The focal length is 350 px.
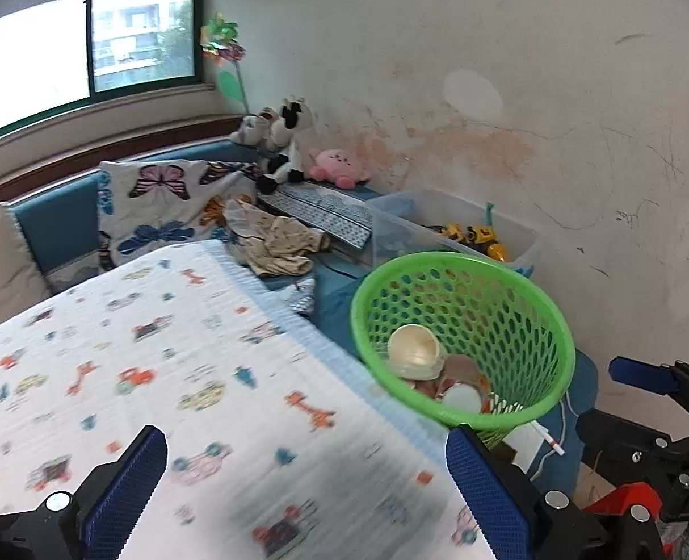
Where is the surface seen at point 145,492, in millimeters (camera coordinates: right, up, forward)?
(-58, -61, 77)

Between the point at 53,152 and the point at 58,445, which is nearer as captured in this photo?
the point at 58,445

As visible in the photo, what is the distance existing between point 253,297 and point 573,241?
85.0 centimetres

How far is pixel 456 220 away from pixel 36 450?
1122 millimetres

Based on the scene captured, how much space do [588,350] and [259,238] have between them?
1.088m

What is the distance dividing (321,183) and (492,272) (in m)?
0.921

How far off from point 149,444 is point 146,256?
52.4cm

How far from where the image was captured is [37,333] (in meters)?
0.339

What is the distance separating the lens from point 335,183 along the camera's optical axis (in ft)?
4.053

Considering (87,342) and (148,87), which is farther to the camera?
(148,87)

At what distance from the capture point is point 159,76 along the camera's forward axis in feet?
5.232

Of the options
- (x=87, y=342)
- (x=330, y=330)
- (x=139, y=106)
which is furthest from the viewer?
(x=139, y=106)

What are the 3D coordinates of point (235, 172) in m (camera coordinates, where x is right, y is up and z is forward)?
(-0.393, 0.411, 1.225)

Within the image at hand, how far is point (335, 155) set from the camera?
122.6 centimetres

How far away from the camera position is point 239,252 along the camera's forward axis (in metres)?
1.088

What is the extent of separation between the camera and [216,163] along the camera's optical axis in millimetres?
1194

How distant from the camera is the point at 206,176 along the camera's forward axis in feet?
3.757

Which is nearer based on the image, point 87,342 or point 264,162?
point 87,342

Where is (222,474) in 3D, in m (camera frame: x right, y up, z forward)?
(-0.094, -0.150, 0.230)

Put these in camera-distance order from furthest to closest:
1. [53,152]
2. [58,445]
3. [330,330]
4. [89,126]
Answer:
[89,126]
[53,152]
[330,330]
[58,445]

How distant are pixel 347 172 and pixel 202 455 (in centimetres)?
111.5

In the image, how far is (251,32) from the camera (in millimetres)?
1364

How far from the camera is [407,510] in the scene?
21.8cm
